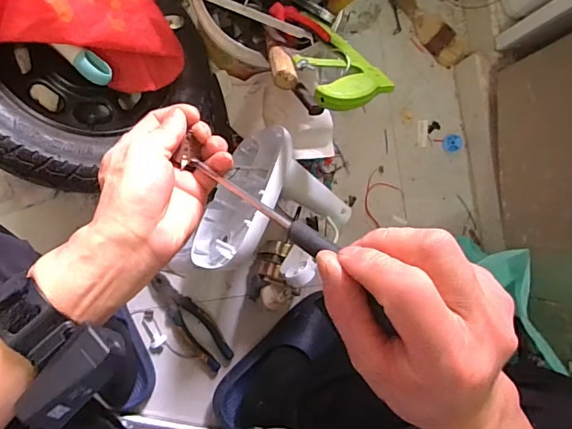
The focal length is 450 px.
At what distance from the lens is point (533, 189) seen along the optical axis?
70.6 cm

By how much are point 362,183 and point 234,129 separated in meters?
0.254

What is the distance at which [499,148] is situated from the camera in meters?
0.785

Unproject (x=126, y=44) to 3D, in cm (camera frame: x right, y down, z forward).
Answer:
(-20.5, -21.8, 55.0)

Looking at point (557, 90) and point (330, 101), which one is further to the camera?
point (557, 90)

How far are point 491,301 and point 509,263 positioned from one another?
525 millimetres

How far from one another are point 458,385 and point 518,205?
0.611 meters

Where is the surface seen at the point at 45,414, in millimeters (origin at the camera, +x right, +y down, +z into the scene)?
(-151, 125, 271)

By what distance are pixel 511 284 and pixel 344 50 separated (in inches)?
16.81

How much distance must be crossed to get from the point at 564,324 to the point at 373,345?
0.574 meters

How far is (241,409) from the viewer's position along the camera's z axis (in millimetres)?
708

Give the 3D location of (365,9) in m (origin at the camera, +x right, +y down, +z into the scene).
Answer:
(0.148, -0.391, 0.855)

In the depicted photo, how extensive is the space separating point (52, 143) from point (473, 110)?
0.719m

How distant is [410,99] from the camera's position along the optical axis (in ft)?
2.758

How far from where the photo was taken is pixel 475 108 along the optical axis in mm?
850

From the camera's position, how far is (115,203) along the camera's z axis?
29.8 centimetres

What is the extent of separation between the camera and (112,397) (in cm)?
68.2

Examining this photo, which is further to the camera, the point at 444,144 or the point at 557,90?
the point at 444,144

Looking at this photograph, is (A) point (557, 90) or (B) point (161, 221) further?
(A) point (557, 90)

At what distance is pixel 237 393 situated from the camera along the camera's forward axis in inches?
28.15

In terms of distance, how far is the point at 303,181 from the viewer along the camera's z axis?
27.65 inches

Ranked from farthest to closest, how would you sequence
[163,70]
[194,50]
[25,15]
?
[194,50] > [163,70] > [25,15]

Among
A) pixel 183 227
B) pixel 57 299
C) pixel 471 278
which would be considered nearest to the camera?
pixel 471 278
